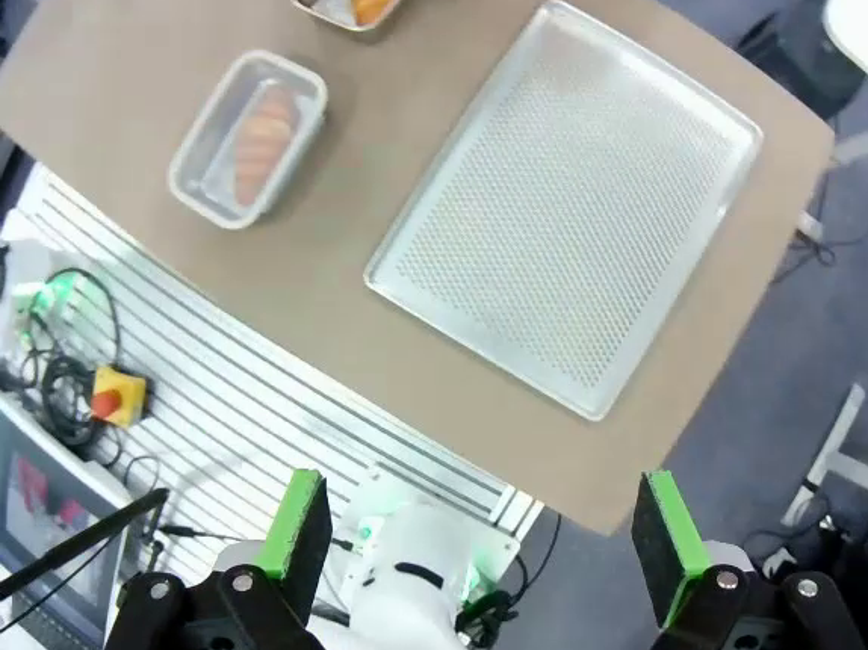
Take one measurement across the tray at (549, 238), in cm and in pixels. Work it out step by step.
Real span ≈ 31.0 cm
Edge pixels: (451, 134), (687, 279)
Apparent span = √((687 − 451)² + (279 − 134)²) = 277 px
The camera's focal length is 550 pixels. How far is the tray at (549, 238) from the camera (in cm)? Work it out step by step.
Distance = focal length × real span ÷ apparent span = 550 × 31.0 ÷ 277 = 61.6 cm
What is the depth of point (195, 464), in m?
0.746
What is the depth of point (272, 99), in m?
0.575
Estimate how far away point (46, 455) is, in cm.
67.3
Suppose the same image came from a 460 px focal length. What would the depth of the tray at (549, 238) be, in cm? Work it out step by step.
Distance = focal length × real span ÷ apparent span = 460 × 31.0 ÷ 277 = 51.5 cm
